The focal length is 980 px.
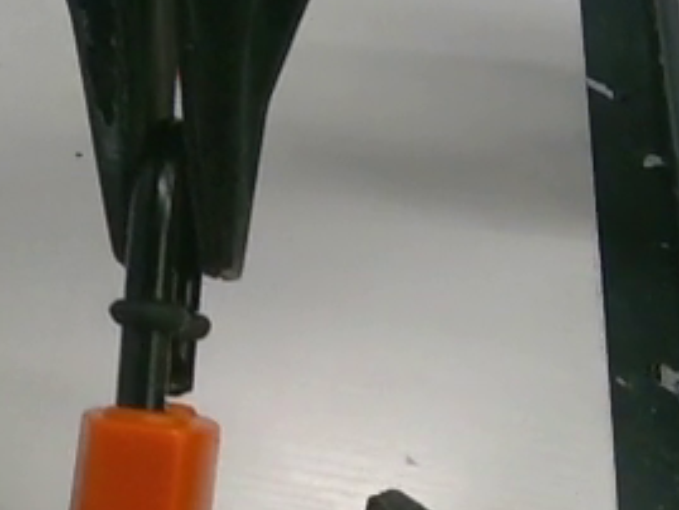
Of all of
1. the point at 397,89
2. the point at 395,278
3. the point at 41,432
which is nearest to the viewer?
the point at 41,432

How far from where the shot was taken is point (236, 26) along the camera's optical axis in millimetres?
125

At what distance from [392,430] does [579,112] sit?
7.22 inches

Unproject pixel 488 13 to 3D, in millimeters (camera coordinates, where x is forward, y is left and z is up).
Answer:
(476, -65, 107)

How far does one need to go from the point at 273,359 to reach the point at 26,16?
0.202 meters

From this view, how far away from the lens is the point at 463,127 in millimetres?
426

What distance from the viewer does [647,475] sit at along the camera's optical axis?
1.157 ft

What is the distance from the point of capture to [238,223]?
140 millimetres

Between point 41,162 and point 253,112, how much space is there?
0.263 m

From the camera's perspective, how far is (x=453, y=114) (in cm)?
43.0

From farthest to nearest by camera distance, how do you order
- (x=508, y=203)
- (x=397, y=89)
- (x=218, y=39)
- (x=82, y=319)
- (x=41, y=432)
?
(x=397, y=89)
(x=508, y=203)
(x=82, y=319)
(x=41, y=432)
(x=218, y=39)

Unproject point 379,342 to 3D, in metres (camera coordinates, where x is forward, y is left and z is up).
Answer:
(0.350, -0.014, -0.031)

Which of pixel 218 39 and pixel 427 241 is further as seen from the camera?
pixel 427 241

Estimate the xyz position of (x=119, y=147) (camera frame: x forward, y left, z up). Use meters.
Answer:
(0.132, 0.030, 0.014)

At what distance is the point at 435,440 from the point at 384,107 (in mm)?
157

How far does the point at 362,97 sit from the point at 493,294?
108 millimetres

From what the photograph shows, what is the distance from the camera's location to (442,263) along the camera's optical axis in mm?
378

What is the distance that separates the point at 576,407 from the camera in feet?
1.141

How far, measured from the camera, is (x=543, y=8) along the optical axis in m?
0.485

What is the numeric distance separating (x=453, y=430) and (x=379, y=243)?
3.18 inches

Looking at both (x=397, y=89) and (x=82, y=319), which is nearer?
(x=82, y=319)

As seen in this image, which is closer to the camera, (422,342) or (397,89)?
(422,342)

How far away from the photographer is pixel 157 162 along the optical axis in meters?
0.133
